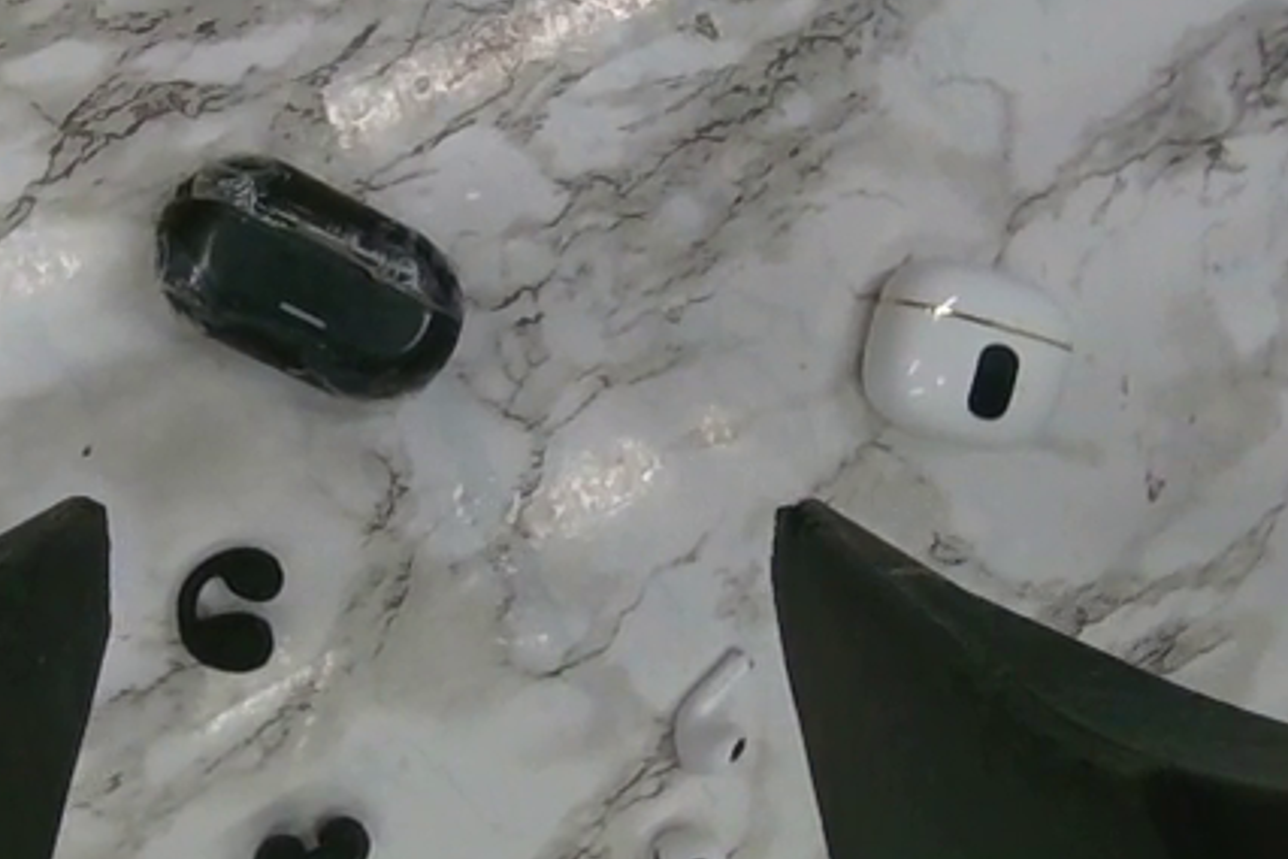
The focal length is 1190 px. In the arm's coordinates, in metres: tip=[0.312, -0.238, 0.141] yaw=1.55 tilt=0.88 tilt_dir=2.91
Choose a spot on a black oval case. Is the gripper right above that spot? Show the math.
Black oval case: at (285, 270)
Where the gripper would land: (327, 448)
Offset right in the picture ~ -0.012 m
Offset up in the picture ~ 0.039 m
Picture right, in the arm's axes = (cos(yaw), sin(yaw)) = (cos(1.55), sin(1.55)) = (0.021, 1.000)
Picture up, in the arm's axes = (-sin(yaw), cos(yaw)) = (-1.000, 0.021)
Move = offset right * picture right + offset up * picture up = -0.012 * (0.021, 1.000) + 0.039 * (-1.000, 0.021) = (-0.039, -0.011) m
New position = tip + move = (0.312, -0.238) + (-0.039, -0.011) = (0.273, -0.249) m
Distance to move = sqrt((-0.039)**2 + (-0.011)**2) = 0.041 m
Lined up (within 0.02 m)? 0.041 >= 0.02, so no
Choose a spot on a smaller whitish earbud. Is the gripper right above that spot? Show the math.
Smaller whitish earbud: at (709, 733)
Where the gripper would land: (327, 448)
Offset right in the picture ~ 0.094 m
Offset up in the picture ~ -0.072 m
Picture right, in the arm's axes = (cos(yaw), sin(yaw)) = (cos(1.55), sin(1.55)) = (0.021, 1.000)
Picture up, in the arm's axes = (-sin(yaw), cos(yaw)) = (-1.000, 0.021)
Move = offset right * picture right + offset up * picture up = 0.094 * (0.021, 1.000) + (-0.072) * (-1.000, 0.021) = (0.074, 0.092) m
New position = tip + move = (0.312, -0.238) + (0.074, 0.092) = (0.386, -0.146) m
Distance to move = sqrt(0.074**2 + 0.092**2) = 0.118 m
Lined up (within 0.02 m)? 0.118 >= 0.02, so no
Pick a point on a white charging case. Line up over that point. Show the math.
White charging case: at (972, 349)
Where the gripper would land: (327, 448)
Offset right in the picture ~ 0.154 m
Offset up in the picture ~ 0.023 m
Picture right, in the arm's axes = (cos(yaw), sin(yaw)) = (cos(1.55), sin(1.55)) = (0.021, 1.000)
Picture up, in the arm's axes = (-sin(yaw), cos(yaw)) = (-1.000, 0.021)
Move = offset right * picture right + offset up * picture up = 0.154 * (0.021, 1.000) + 0.023 * (-1.000, 0.021) = (-0.020, 0.154) m
New position = tip + move = (0.312, -0.238) + (-0.020, 0.154) = (0.292, -0.084) m
Distance to move = sqrt((-0.020)**2 + 0.154**2) = 0.155 m
Lined up already (within 0.02 m)? 0.155 >= 0.02, so no
